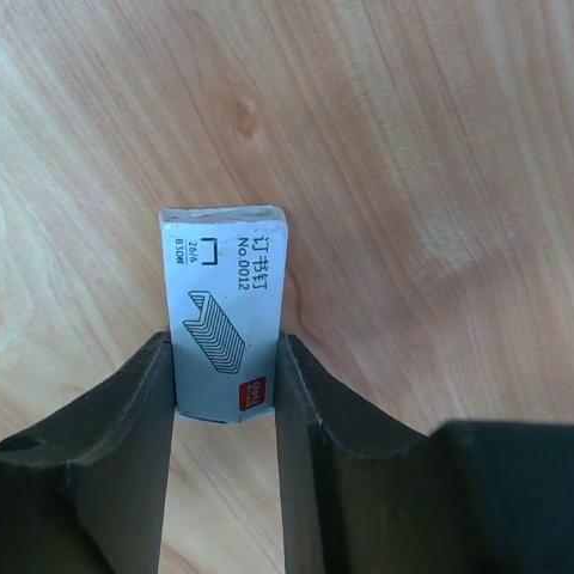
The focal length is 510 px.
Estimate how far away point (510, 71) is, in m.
0.125
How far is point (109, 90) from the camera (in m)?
0.124
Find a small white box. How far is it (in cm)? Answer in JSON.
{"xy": [225, 242], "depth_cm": 12.1}
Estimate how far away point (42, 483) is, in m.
0.045
